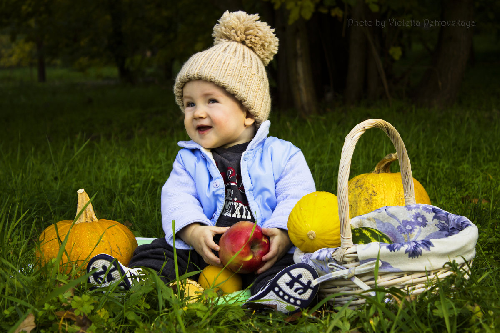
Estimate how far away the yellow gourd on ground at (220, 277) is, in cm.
224.0
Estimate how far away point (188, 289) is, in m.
2.016
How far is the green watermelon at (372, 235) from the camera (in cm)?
207.2
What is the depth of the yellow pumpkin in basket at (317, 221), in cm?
203.3
